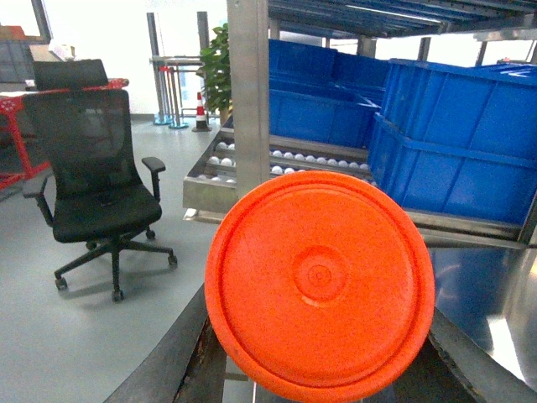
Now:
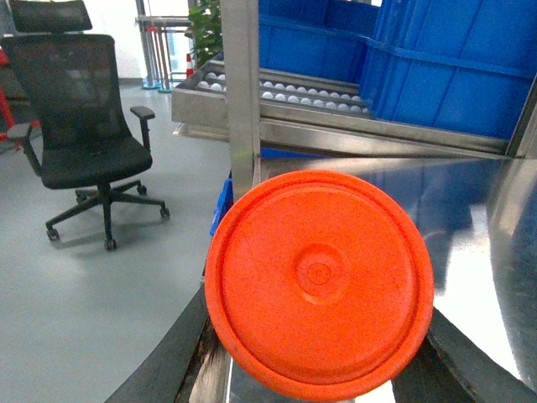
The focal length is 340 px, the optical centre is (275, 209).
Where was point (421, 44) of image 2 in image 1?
[429, 136]
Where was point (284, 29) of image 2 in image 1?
[293, 99]
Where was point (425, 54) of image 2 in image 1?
[434, 145]
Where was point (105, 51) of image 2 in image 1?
[120, 105]
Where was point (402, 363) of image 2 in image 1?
on the gripper
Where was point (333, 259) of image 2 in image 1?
moved
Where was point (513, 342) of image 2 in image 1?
out of view
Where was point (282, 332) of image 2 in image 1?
moved
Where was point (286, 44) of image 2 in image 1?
[295, 113]
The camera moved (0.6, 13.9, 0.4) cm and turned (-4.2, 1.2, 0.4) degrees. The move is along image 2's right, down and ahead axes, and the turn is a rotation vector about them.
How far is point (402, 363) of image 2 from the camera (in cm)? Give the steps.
In image 1: it moves with the camera, so can't triangulate
Estimated depth ≈ 6.4 cm
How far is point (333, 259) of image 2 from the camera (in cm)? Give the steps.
In image 1: it moved, so can't triangulate
Estimated depth ≈ 7.0 cm
